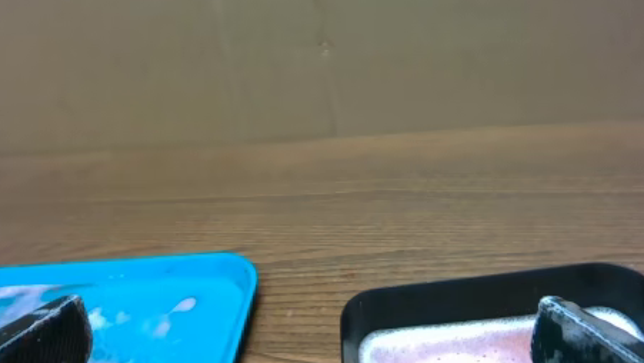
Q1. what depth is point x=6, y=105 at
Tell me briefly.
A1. Roughly 786 mm.

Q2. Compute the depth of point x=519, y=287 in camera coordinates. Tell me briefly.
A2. 309 mm or so.

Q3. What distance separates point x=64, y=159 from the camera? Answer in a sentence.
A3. The camera is 760 mm from point x=64, y=159.

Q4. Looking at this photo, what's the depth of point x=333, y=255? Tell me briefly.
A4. 423 mm from the camera.

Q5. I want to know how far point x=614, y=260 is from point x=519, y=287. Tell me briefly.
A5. ~107 mm

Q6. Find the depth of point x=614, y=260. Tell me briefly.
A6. Around 360 mm.

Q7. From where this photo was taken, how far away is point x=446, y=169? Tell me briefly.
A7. Depth: 523 mm.

